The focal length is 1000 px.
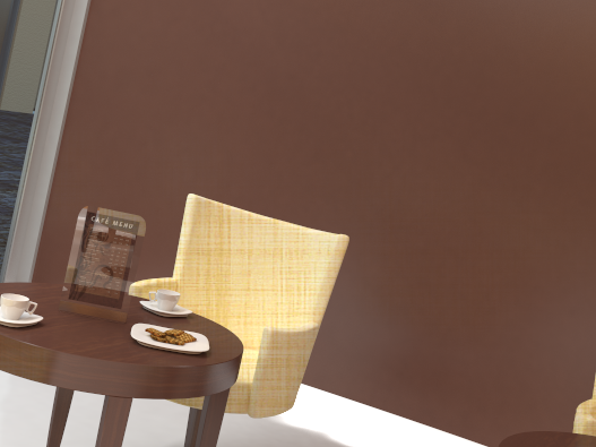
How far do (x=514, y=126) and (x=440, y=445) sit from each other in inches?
62.4

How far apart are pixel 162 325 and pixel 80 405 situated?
1.37 metres

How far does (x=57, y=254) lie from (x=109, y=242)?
2630 millimetres

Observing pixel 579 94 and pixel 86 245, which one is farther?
pixel 579 94

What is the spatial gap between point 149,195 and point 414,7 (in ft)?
5.72

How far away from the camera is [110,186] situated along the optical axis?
18.1ft

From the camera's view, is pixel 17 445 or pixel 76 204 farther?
pixel 76 204

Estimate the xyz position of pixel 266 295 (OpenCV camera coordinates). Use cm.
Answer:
(-13, 29, 410)

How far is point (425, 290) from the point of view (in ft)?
15.9

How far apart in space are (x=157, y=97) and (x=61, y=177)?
2.40ft

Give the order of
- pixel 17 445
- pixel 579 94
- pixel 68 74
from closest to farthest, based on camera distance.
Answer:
pixel 17 445
pixel 579 94
pixel 68 74

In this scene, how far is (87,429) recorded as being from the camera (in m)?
4.16

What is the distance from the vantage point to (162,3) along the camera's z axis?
17.7 ft

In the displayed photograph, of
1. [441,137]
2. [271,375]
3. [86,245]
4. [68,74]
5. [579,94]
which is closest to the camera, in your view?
[86,245]

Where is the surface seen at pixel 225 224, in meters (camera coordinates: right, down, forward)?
(-0.29, 0.00, 4.13)

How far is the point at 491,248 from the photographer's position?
186 inches

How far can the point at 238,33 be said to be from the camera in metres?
5.23

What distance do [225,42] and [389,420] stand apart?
6.93ft

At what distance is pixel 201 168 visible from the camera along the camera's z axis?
210 inches

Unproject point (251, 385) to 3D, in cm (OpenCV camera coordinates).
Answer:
(-16, 57, 360)

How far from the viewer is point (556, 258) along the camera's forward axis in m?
4.58

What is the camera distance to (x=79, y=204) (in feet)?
18.4

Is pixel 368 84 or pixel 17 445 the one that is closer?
pixel 17 445
